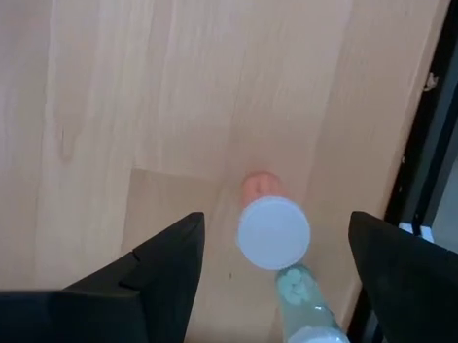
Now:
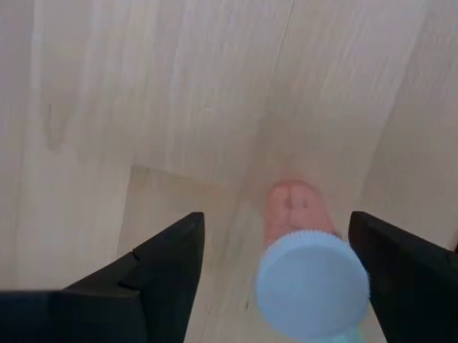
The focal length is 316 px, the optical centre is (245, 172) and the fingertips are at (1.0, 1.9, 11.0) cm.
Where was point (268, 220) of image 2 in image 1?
[243, 202]
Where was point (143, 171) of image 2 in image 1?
[141, 173]
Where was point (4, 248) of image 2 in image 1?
[23, 247]
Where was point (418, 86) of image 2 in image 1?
[343, 92]
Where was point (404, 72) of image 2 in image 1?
[331, 83]
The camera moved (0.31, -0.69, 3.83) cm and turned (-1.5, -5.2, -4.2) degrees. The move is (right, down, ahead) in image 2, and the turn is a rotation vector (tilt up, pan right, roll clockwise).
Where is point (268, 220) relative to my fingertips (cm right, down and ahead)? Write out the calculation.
In image 1: (243, 202)
Lens distortion: small
Corrected for the turn = (243, 202) rotated by (1.5, 5.2, 4.2) degrees = (270, 195)
Disparity in y = 195 - 220 = -25 px
Pixels from centre = 195 - 172 = 23 px
Depth = (focal length * move down - pixels from centre * move ahead) / disparity = (316 * (-0.69) - 23 * 3.83) / (-25) = (-218.04 - 88.09) / (-25) = -306.13 / (-25) = 12.2 cm
Right of the camera = (x - centre x) * depth / focal length = (268 - 245) * 12.2 / 316 = 0.9 cm
Down from the camera = (y - centre y) * depth / focal length = (220 - 172) * 12.2 / 316 = 1.9 cm
Offset = (right, down, depth) - fingertips = (0.9, 1.9, 12.2) - (1.0, 1.9, 11.0) = (-0.1, 0.0, 1.2) cm
Between the fingers? maybe
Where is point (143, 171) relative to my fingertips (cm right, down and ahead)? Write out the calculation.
In image 1: (141, 173)
Lens distortion: small
Corrected for the turn = (141, 173) rotated by (1.5, 5.2, 4.2) degrees = (172, 158)
Disparity in x = 172 - 143 = 29 px
Pixels from centre = 172 - 245 = -73 px
Depth = (focal length * move right - pixels from centre * move ahead) / disparity = (316 * 0.31 - (-73) * 3.83) / 29 = (97.96 - (-279.59)) / 29 = 377.55 / 29 = 13.0 cm
Right of the camera = (x - centre x) * depth / focal length = (143 - 245) * 13.0 / 316 = -4.2 cm
Down from the camera = (y - centre y) * depth / focal length = (171 - 172) * 13.0 / 316 = 0.0 cm
Offset = (right, down, depth) - fingertips = (-4.2, 0.0, 13.0) - (1.0, 1.9, 11.0) = (-5.2, -1.9, 2.0) cm
Between the fingers? no
